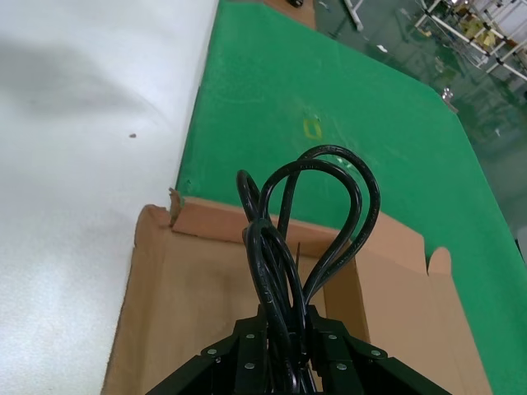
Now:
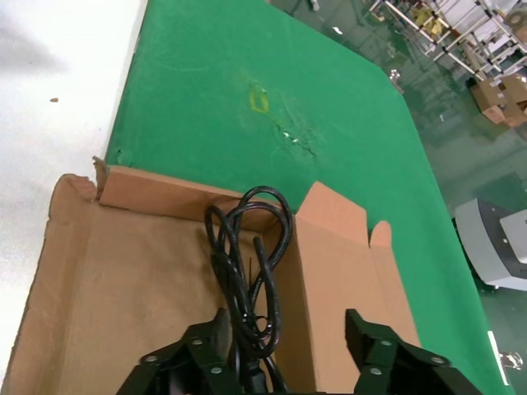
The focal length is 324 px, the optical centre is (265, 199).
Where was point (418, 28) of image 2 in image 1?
[469, 40]
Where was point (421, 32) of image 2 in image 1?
[471, 44]
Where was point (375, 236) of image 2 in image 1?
[434, 263]
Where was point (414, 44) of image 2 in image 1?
[464, 57]
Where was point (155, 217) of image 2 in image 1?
[220, 243]
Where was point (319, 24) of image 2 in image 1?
[363, 43]
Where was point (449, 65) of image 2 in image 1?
[504, 76]
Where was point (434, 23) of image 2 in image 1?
[486, 34]
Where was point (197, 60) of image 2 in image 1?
[254, 92]
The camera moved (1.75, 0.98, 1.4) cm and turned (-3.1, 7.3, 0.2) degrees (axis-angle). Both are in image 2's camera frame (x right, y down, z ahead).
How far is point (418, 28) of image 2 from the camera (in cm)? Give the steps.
Match in image 1: (469, 40)
Lens distortion: small
With the camera's turn undone = (469, 40) rotated by (3.1, -7.3, -0.2) degrees = (419, 29)
Parallax in x = 419 - 418 = 1 px, too small to triangulate
Depth ≈ 395.4 cm
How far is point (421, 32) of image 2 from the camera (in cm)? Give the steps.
Match in image 1: (471, 44)
Lens distortion: small
With the camera's turn undone = (471, 44) rotated by (3.1, -7.3, -0.2) degrees = (421, 33)
Parallax in y = 33 - 32 = 1 px, too small to triangulate
Depth ≈ 398.8 cm
